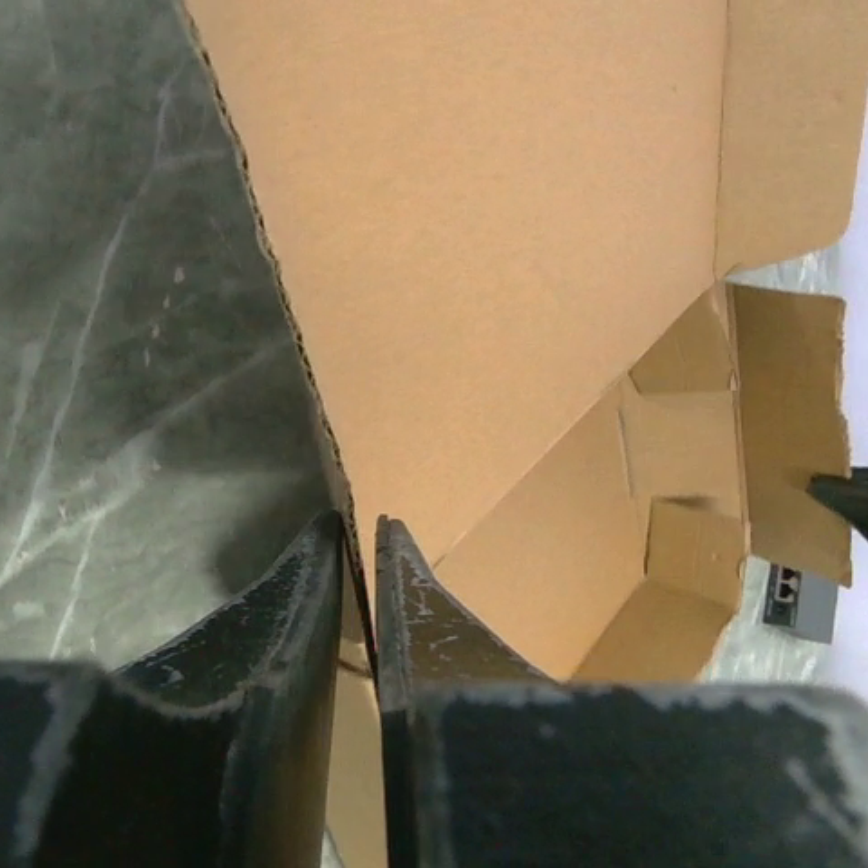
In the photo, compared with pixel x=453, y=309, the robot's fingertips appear lower.
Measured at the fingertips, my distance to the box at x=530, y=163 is 133 millimeters.
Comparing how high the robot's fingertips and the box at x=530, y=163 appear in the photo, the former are lower.
